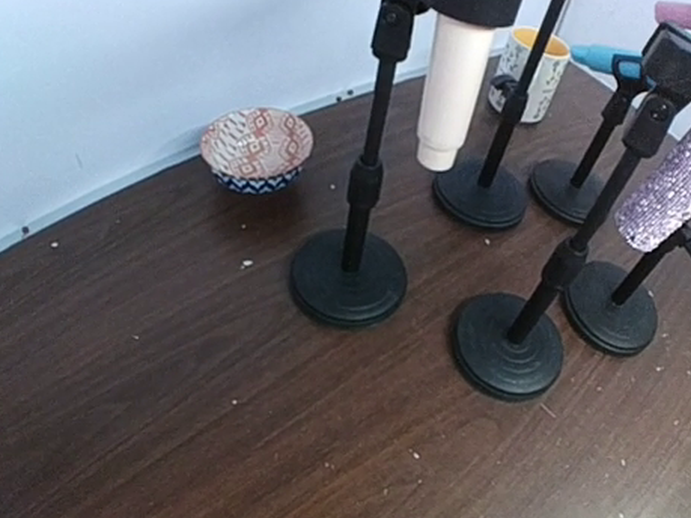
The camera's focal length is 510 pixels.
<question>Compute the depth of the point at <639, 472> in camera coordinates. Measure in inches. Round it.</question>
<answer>15 inches</answer>
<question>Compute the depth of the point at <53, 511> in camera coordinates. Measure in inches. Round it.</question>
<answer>12 inches</answer>
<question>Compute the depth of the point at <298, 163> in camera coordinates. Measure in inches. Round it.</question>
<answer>20 inches</answer>
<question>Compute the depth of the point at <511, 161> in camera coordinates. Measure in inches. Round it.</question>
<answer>25 inches</answer>
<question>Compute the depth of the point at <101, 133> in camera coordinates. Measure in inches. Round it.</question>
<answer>20 inches</answer>
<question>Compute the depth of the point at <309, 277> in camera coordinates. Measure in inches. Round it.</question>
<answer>18 inches</answer>
